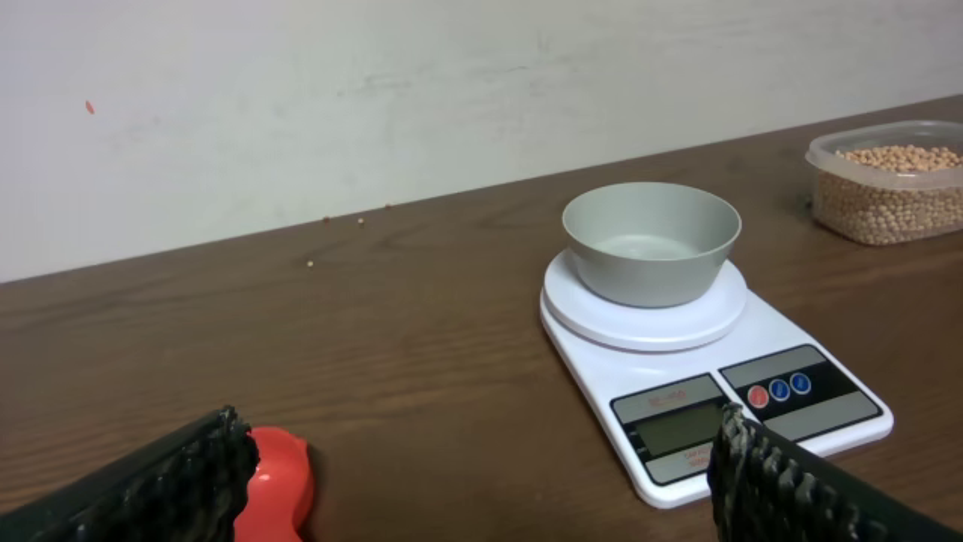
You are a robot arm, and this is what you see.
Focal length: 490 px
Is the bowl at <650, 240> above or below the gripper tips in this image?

Above.

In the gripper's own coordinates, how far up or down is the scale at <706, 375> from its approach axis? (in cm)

Down by 11.5cm.

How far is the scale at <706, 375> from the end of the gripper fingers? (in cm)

About 24.3cm.

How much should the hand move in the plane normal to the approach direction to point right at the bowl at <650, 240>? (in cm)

Right by 13.2cm and down by 7.8cm.

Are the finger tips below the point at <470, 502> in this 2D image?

No.

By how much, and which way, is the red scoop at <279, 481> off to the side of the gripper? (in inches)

Left by 4.2in.

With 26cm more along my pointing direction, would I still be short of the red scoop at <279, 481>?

No.

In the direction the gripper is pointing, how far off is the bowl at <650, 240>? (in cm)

About 29.2cm.

